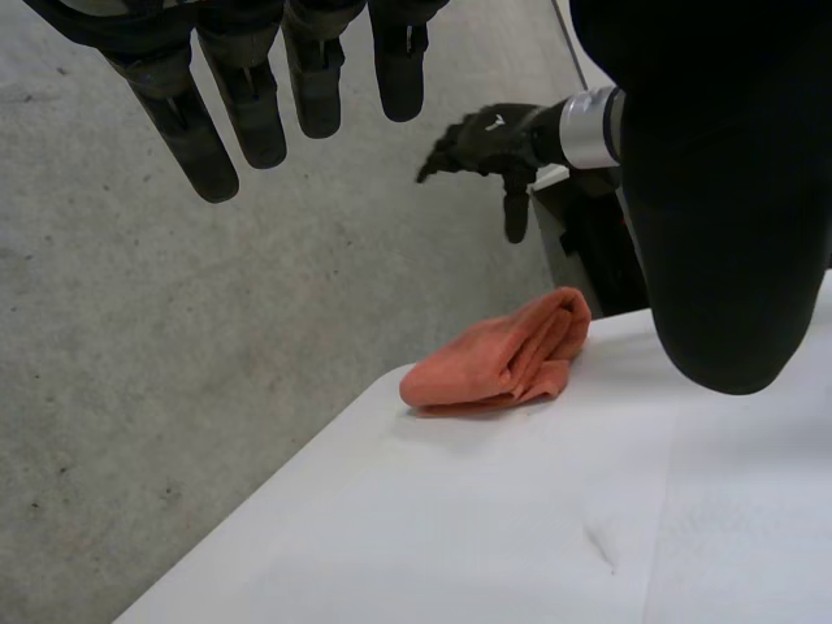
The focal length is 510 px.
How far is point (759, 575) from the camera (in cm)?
27.4
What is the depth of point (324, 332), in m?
0.87
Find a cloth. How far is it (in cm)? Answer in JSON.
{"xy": [501, 358], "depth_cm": 54.7}
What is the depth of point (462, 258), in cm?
126.2
